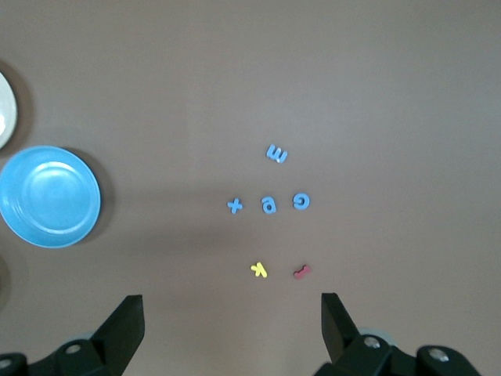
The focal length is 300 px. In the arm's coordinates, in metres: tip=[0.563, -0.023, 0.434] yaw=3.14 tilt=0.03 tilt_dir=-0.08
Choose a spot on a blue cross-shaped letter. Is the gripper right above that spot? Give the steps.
Blue cross-shaped letter: pixel (233, 205)
Going straight down, the gripper lands at: (250, 194)
Error right in the picture ≈ -0.033 m
Error up in the picture ≈ -0.022 m
Picture right, in the arm's axes = (cos(yaw), sin(yaw)) = (cos(3.14), sin(3.14)) = (-1.000, 0.002)
Picture up, in the arm's axes = (-sin(yaw), cos(yaw)) = (-0.002, -1.000)
Move = error right · picture right + error up · picture up = -0.033 · (-1.000, 0.002) + (-0.022) · (-0.002, -1.000) = (0.033, 0.022) m
New position = tip + move = (0.563, -0.023) + (0.033, 0.022) = (0.596, -0.001) m
Length of the move = √(0.033² + 0.022²) = 0.040 m
Lined up (within 0.02 m)? 0.040 ≥ 0.02, so no
